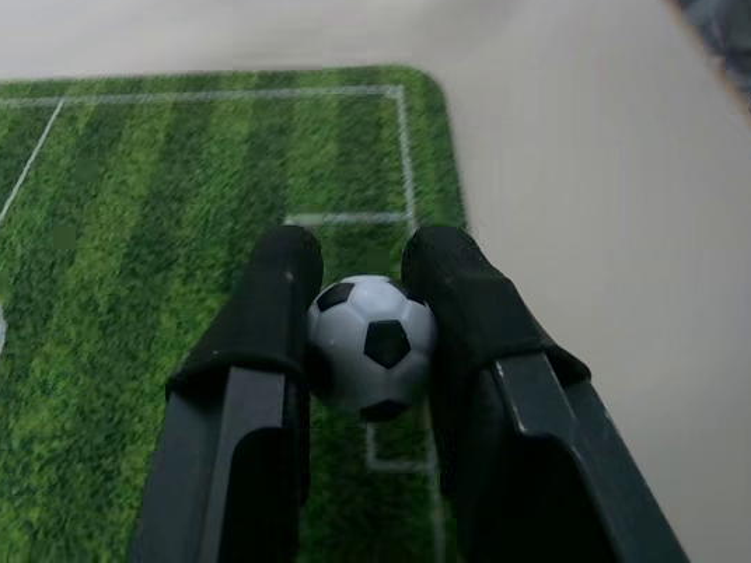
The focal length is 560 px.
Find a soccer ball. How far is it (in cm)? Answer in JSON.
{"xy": [373, 332], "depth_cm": 7.8}
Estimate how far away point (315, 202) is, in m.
0.143
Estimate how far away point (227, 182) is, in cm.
15.3
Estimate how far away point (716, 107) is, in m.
0.149
